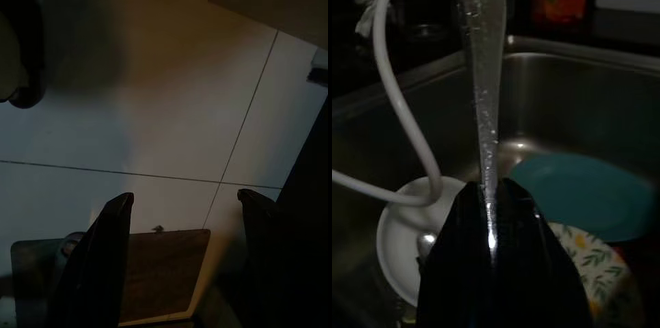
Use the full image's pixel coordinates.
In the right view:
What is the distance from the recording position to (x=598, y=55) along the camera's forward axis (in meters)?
0.53

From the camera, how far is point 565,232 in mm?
420

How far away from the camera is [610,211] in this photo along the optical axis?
0.50 m

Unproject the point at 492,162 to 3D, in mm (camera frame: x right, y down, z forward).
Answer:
(-1, -1, 103)

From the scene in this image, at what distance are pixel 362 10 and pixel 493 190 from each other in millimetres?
458

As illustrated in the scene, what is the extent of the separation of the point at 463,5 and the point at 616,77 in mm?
447

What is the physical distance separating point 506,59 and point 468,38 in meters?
0.46

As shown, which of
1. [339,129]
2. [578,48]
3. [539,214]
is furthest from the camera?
[578,48]

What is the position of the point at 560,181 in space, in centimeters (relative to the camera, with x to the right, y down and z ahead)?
(9.1, 2.4, 55.0)

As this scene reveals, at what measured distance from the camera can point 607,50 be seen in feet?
1.75

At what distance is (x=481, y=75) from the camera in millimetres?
108

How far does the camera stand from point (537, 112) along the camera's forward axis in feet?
1.95

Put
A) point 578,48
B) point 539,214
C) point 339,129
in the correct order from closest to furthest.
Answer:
1. point 539,214
2. point 339,129
3. point 578,48

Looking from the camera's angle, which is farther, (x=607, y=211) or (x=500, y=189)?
(x=607, y=211)

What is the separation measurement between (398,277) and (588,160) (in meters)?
0.34

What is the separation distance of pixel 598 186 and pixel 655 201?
73 millimetres

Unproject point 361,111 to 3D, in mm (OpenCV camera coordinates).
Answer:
(-141, -55, 381)

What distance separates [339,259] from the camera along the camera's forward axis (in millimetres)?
401

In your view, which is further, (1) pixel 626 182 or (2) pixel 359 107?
(1) pixel 626 182

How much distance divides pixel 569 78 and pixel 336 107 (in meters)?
0.33

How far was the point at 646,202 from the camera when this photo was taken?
51.8cm

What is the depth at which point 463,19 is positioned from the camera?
0.11 meters
